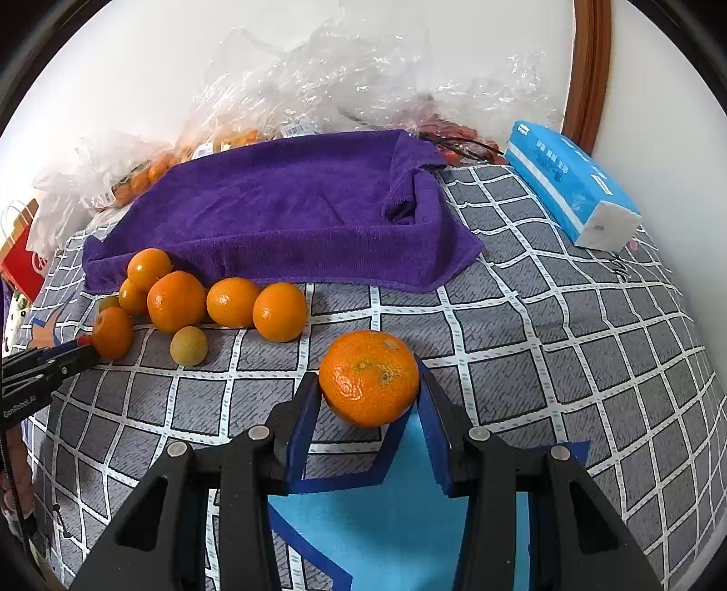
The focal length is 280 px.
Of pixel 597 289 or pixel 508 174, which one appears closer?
pixel 597 289

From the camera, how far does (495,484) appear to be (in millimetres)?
51

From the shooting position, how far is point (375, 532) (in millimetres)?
90

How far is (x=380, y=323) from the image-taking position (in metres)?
0.158

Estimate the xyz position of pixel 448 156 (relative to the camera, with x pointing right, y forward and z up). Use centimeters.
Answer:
(9.4, 29.0, 18.3)

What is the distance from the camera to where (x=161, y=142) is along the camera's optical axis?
365mm

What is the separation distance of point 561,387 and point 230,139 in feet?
1.545

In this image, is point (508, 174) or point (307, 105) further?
point (307, 105)

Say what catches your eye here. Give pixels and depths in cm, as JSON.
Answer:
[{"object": "tissue pack", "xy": [568, 186], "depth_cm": 18.4}, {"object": "mandarin", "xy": [369, 378], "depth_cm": 9.8}]

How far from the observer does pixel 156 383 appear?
13.8 cm

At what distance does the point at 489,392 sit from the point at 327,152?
0.300 m

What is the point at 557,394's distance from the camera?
0.392 feet

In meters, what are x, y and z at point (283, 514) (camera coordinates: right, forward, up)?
(-0.038, 0.094, -0.089)

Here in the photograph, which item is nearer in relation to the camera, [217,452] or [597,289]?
[217,452]

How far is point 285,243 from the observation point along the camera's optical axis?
16.3 cm

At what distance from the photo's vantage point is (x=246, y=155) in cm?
29.1

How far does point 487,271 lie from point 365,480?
148 millimetres

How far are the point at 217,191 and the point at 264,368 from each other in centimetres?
25.3
